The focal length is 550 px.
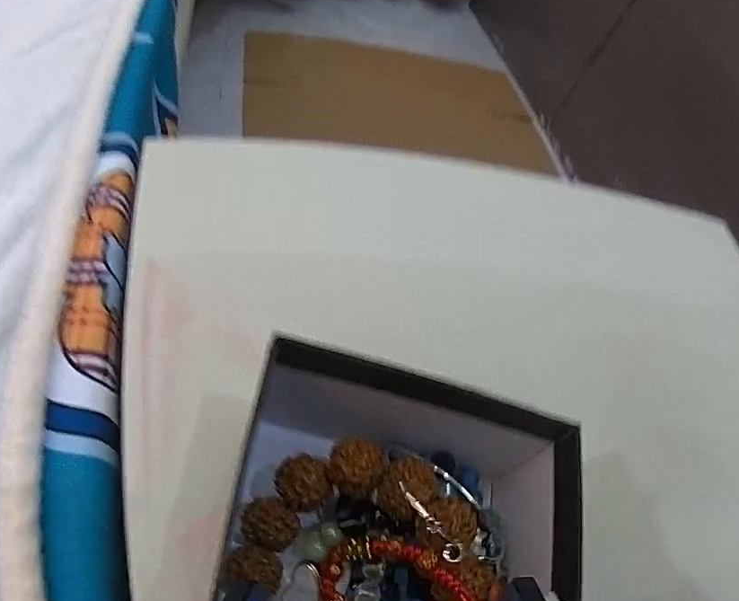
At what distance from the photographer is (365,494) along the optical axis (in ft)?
0.54

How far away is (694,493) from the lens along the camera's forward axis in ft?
0.80

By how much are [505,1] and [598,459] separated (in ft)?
5.23

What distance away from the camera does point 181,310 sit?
0.727 ft

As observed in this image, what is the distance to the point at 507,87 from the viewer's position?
1378mm

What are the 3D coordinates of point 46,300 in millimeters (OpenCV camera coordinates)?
(-135, -8, 206)

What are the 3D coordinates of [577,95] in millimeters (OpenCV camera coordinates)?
(465, -500, 1163)

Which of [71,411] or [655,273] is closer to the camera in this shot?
[71,411]

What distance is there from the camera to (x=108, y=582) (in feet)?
0.52

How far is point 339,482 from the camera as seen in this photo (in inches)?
6.41

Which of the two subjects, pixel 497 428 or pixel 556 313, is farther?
pixel 556 313

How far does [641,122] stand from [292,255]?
38.54 inches

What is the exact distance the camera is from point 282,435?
0.20m

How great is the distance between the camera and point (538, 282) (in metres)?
0.29

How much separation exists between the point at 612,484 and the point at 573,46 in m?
1.23

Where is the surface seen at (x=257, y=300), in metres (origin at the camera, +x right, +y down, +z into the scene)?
(-0.048, -0.001, 0.235)

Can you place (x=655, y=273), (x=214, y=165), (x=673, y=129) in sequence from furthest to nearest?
(x=673, y=129) > (x=655, y=273) > (x=214, y=165)

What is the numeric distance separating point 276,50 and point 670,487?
123.3 centimetres

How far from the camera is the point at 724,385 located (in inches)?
11.69

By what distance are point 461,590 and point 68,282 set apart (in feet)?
0.66

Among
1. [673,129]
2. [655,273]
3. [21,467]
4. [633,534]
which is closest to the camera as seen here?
[21,467]

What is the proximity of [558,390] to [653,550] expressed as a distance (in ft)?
0.30

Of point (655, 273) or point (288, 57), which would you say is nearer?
point (655, 273)
